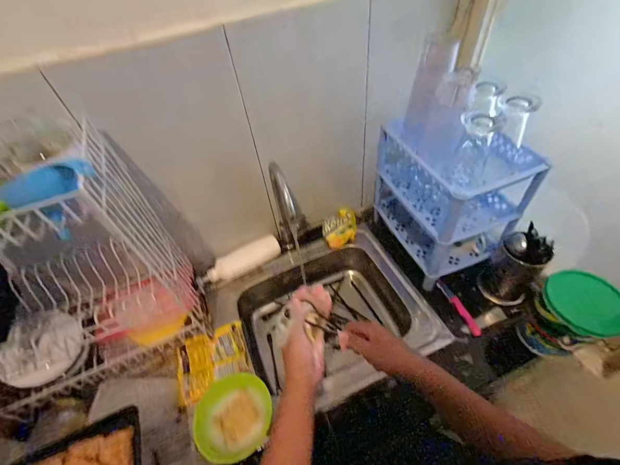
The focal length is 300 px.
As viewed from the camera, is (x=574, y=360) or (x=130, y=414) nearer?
(x=130, y=414)

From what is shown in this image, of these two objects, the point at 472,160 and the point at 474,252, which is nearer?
the point at 472,160

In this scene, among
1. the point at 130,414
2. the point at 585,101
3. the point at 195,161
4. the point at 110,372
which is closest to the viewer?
the point at 130,414

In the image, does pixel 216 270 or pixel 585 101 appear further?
pixel 216 270

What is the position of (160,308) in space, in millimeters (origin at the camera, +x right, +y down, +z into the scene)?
(-366, 187, 729)

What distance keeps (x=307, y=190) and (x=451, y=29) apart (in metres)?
0.59

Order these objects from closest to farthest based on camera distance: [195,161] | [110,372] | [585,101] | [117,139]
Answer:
1. [585,101]
2. [110,372]
3. [117,139]
4. [195,161]

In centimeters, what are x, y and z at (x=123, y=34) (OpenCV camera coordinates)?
(-50.8, -53.8, 80.8)

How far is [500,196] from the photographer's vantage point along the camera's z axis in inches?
28.57

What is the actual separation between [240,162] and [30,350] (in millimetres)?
694

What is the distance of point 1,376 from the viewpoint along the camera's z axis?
1.886ft

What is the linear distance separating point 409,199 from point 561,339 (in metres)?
0.43

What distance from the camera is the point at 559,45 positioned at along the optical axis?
59.7cm

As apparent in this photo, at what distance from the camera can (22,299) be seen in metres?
0.63

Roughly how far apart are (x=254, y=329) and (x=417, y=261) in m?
0.52

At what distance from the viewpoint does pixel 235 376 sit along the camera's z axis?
0.65m

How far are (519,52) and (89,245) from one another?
105.6 centimetres

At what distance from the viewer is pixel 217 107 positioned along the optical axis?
91.6 centimetres

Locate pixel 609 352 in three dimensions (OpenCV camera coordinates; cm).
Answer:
(64.1, 25.7, 63.5)

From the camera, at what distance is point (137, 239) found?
67.3 centimetres

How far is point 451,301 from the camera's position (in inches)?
30.06

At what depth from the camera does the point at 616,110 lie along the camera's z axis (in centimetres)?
53.0

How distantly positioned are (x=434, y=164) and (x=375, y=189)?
0.25 metres
